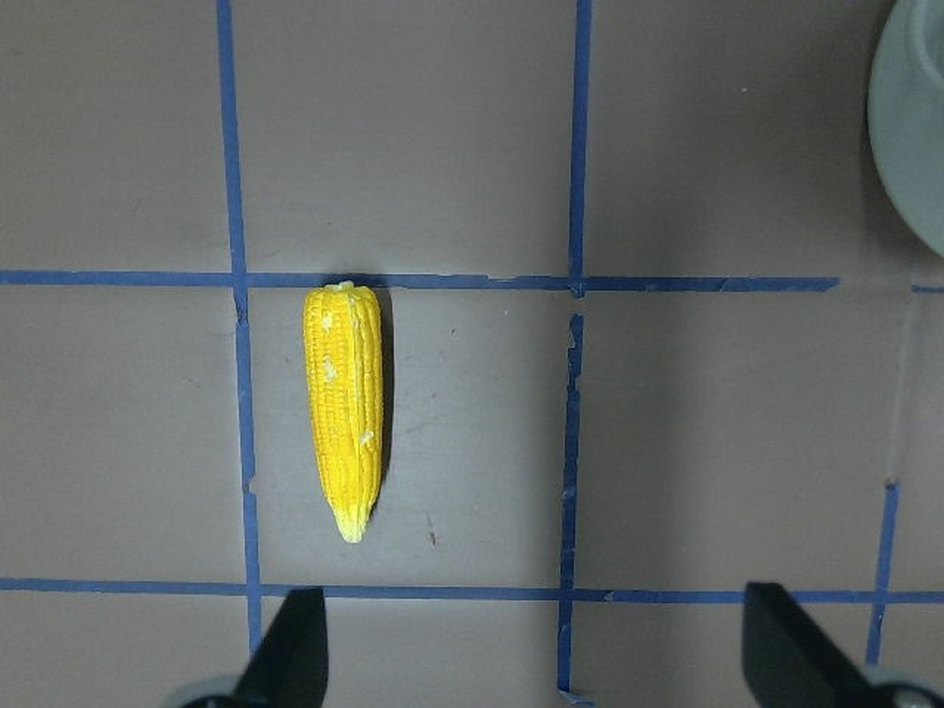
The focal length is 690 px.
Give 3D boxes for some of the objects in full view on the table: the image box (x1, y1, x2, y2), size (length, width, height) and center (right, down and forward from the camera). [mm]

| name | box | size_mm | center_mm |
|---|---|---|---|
| yellow corn cob | [302, 282, 384, 543] | [155, 42, 41] | [-72, 35, 418] |

